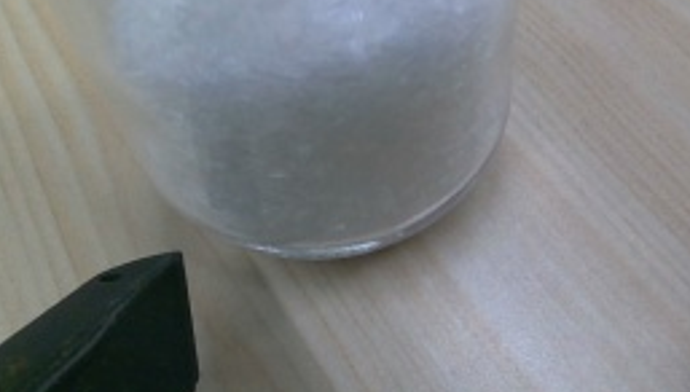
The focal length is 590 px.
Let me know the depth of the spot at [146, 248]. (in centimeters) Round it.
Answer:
Somewhere near 14 centimeters.
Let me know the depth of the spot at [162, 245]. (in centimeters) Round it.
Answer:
Somewhere near 14 centimeters.
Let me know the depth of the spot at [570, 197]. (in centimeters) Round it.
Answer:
Somewhere near 14 centimeters.
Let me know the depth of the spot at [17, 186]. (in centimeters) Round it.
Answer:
Somewhere near 16 centimeters.
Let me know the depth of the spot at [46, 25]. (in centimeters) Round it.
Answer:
Somewhere near 19 centimeters.
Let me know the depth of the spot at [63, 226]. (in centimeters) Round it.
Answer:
Somewhere near 15 centimeters.
